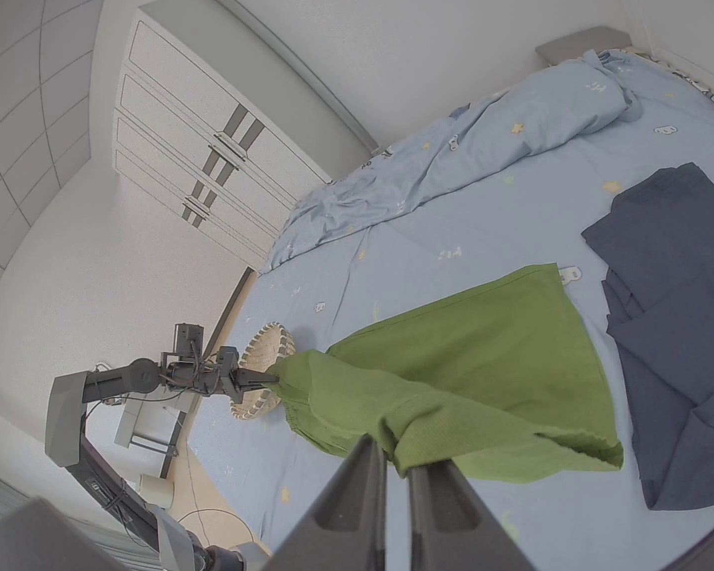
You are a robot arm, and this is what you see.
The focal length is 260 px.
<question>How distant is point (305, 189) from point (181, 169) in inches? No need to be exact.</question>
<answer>39</answer>
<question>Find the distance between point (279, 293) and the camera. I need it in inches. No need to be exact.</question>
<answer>42</answer>
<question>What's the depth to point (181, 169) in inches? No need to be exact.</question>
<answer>64</answer>
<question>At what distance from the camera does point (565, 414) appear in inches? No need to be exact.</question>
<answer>8</answer>
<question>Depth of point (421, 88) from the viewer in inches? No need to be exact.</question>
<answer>49</answer>
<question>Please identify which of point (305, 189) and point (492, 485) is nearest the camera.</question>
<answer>point (492, 485)</answer>
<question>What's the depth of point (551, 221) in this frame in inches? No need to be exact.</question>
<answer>14</answer>
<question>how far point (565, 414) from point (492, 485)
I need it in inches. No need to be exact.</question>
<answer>5</answer>
